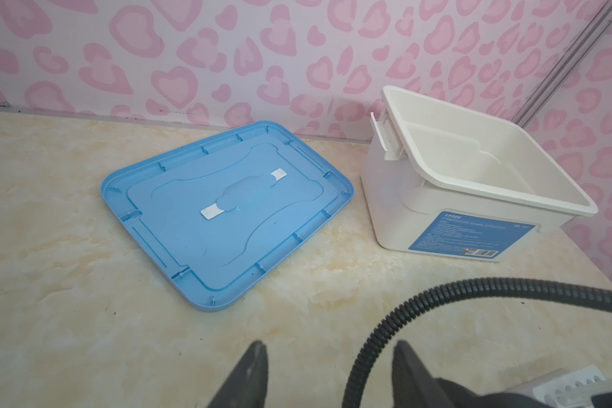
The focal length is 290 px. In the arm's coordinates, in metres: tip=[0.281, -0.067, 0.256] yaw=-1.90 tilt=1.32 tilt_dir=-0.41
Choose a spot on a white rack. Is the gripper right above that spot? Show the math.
White rack: pixel (568, 384)
Spot straight below the gripper: below the image
Gap right in the image ~ 0.389 m
Gap up in the image ~ 0.080 m
Image right, in the arm's axes = (cos(yaw), sin(yaw)) = (cos(-1.90), sin(-1.90)) = (-0.323, -0.946)
Image up, in the arm's axes = (-sin(yaw), cos(yaw)) = (0.946, -0.323)
Move = gap right * image right + gap up * image up = 0.389 * (-0.323, -0.946) + 0.080 * (0.946, -0.323) = (-0.050, -0.394) m
New position = tip + move = (0.281, -0.067) + (-0.050, -0.394) = (0.231, -0.461) m
Length of the move = sqrt((-0.050)**2 + (-0.394)**2) = 0.397 m
Lined up (within 0.02 m)? 0.397 >= 0.02, so no
